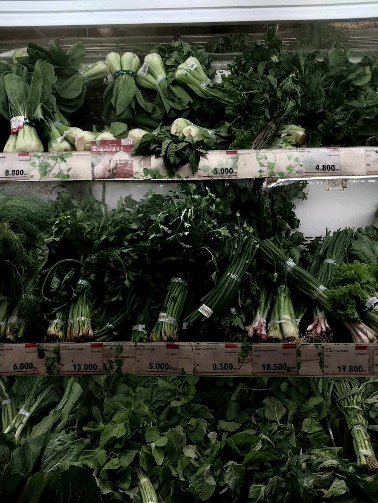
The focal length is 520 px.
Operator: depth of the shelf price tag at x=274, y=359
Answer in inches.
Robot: 41.9
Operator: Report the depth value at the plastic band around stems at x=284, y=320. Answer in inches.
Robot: 45.9
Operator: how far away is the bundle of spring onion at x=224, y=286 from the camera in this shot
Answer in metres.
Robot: 1.138
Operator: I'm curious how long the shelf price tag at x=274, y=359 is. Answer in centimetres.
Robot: 9.0
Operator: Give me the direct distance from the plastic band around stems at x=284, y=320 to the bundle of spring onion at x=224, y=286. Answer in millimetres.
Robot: 158
